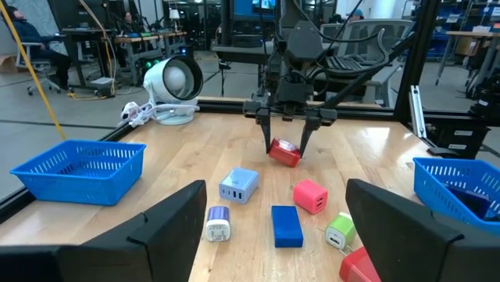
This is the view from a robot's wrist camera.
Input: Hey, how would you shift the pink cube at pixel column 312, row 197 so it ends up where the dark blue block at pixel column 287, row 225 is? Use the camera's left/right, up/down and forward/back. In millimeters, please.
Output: Left: 40 millimetres, down: 30 millimetres, back: 34 millimetres
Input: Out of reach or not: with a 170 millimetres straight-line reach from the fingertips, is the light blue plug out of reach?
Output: Yep
